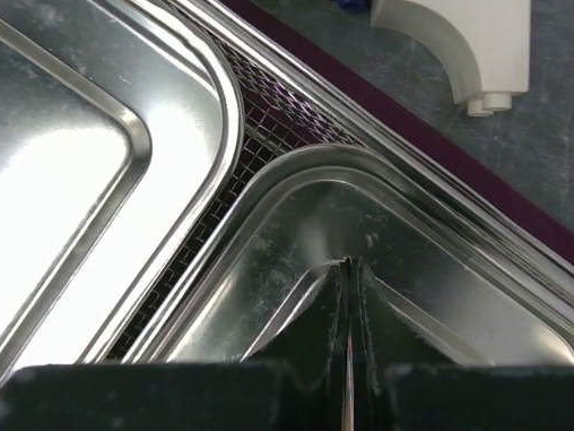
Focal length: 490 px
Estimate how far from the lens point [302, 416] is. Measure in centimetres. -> 4.3 cm.
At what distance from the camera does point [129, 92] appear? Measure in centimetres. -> 17.7 cm.
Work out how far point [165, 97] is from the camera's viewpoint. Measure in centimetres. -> 17.6 cm.
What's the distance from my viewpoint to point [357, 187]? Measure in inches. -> 6.9 in.
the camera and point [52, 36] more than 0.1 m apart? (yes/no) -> Yes.
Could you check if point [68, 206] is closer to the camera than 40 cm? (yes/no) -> Yes.
